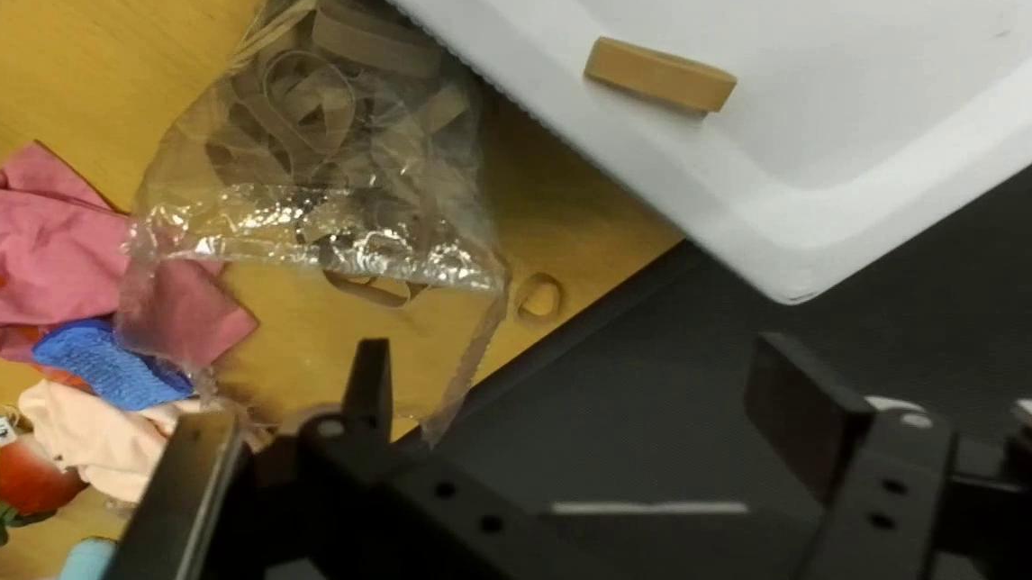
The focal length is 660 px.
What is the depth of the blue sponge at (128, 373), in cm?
50.9
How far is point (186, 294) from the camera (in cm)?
53.2
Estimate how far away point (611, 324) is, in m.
0.559
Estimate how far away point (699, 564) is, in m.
0.083
